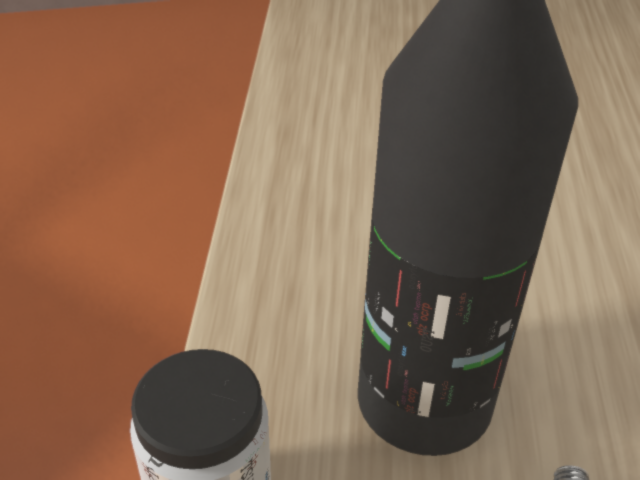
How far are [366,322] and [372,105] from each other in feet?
1.161

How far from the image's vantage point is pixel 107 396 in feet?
4.978

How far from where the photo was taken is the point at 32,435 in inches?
57.21

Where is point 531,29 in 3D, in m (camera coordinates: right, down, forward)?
(0.085, -0.085, 0.329)

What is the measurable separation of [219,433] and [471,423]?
0.569ft

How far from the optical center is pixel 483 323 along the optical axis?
0.417 metres

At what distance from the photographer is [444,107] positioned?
1.115 feet

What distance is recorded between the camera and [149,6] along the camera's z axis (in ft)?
8.614

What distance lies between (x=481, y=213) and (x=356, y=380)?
20.9 centimetres

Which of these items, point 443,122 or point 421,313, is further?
point 421,313

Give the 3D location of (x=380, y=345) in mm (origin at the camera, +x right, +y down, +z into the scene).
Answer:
(34, 59, 455)

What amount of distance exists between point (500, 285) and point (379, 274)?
2.47 inches

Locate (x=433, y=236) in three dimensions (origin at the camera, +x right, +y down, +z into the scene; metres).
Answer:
(0.053, -0.002, 0.379)

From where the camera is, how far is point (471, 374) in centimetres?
44.6

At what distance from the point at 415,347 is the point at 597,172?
34.9cm

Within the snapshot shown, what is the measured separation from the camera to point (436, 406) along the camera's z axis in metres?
0.463

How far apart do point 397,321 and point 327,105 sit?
0.383 meters

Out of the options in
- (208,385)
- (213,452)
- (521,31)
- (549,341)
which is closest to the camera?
(521,31)

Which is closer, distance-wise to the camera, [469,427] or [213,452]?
[213,452]

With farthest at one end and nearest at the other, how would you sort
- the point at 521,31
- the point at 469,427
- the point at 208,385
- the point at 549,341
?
the point at 549,341
the point at 469,427
the point at 208,385
the point at 521,31

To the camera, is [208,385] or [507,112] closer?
[507,112]

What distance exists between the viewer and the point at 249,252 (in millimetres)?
625

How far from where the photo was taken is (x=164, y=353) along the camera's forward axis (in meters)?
1.594
